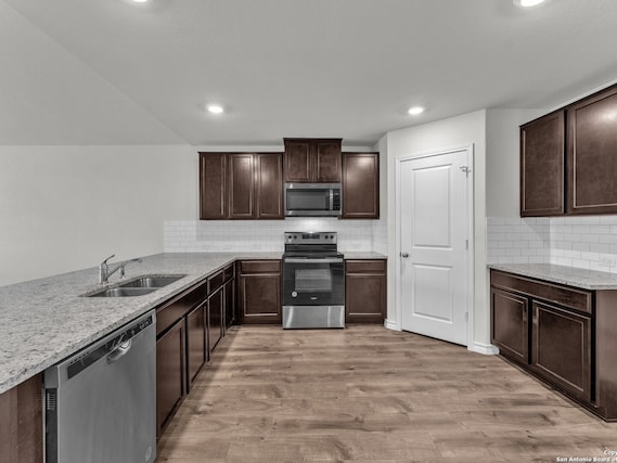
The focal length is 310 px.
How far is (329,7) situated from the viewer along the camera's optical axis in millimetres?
1642

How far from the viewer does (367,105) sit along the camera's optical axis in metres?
3.06

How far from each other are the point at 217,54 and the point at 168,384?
2147 millimetres

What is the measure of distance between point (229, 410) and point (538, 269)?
282cm

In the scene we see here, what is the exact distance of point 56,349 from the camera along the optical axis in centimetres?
100

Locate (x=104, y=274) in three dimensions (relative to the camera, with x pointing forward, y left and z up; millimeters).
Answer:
(2088, 1386, -295)

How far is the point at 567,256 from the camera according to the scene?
307 centimetres

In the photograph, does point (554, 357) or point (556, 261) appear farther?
point (556, 261)

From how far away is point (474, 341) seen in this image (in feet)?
10.6

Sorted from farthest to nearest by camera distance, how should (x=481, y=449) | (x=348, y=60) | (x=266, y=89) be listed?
1. (x=266, y=89)
2. (x=348, y=60)
3. (x=481, y=449)

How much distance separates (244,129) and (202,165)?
2.98 ft

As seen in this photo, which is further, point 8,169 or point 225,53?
point 8,169

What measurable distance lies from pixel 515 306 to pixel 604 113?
64.4 inches

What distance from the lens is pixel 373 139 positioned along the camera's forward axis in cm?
432

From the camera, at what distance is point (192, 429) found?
1.98m

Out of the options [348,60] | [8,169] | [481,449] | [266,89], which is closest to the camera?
[481,449]

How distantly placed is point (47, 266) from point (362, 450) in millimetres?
4820

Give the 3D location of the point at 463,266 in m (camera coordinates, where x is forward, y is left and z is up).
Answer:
(3.31, -1.63, -0.37)

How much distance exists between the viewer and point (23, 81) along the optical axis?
3101 mm

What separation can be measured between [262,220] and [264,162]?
83cm

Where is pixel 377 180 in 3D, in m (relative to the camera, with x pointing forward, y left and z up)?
(4.30, -0.95, 0.70)

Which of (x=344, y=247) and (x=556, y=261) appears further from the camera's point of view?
(x=344, y=247)

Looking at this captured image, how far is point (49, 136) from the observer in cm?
414
